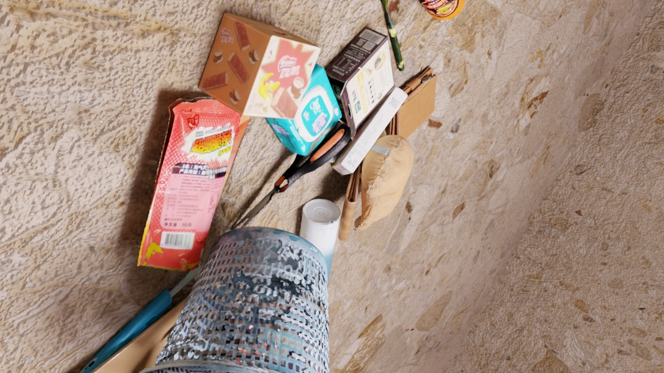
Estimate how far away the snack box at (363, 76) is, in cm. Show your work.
Edges: (368, 27), (351, 136)
Real span ≈ 16.6 cm
Span in pixels = √((368 - 351)² + (136 - 27)²) = 110 px
Focal length ≈ 580 px
Depth = focal length × real span / span in pixels = 580 × 16.6 / 110 = 87.5 cm
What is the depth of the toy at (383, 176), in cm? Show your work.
Edges: (395, 135), (363, 230)
Real span ≈ 17.7 cm
Span in pixels = √((395 - 363)² + (230 - 135)²) = 100 px
Depth = focal length × real span / span in pixels = 580 × 17.7 / 100 = 102.7 cm
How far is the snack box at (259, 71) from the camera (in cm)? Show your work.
Edges: (209, 52), (307, 87)
Real span ≈ 12.0 cm
Span in pixels = √((307 - 209)² + (87 - 52)²) = 104 px
Depth = focal length × real span / span in pixels = 580 × 12.0 / 104 = 66.9 cm
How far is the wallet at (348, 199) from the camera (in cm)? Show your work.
Edges: (357, 167), (343, 241)
Real span ≈ 12.9 cm
Span in pixels = √((357 - 343)² + (241 - 167)²) = 75 px
Depth = focal length × real span / span in pixels = 580 × 12.9 / 75 = 99.8 cm
